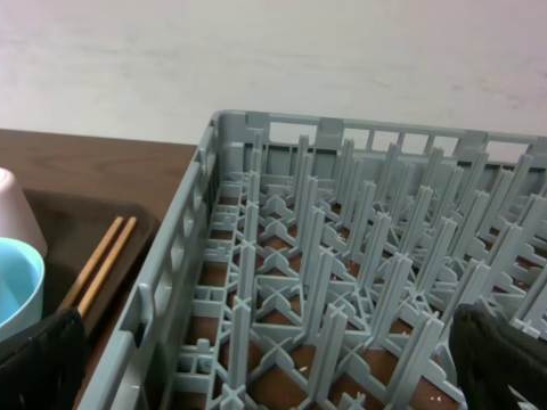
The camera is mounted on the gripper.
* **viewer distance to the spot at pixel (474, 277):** 291 mm
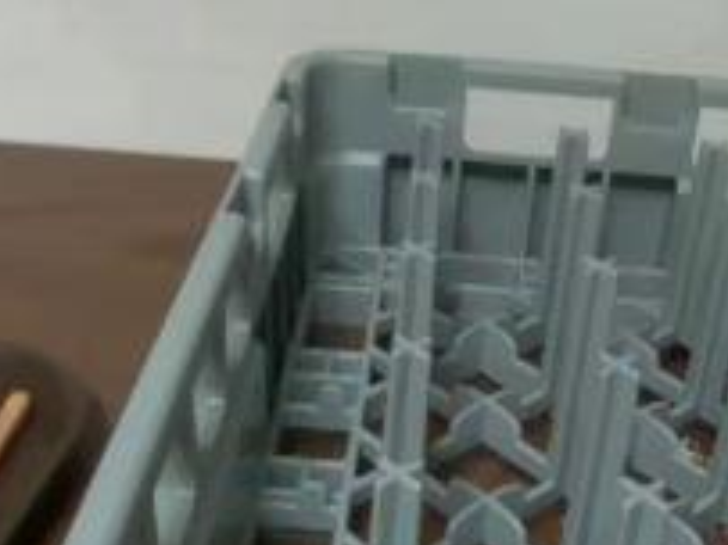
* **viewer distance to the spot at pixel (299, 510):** 353 mm
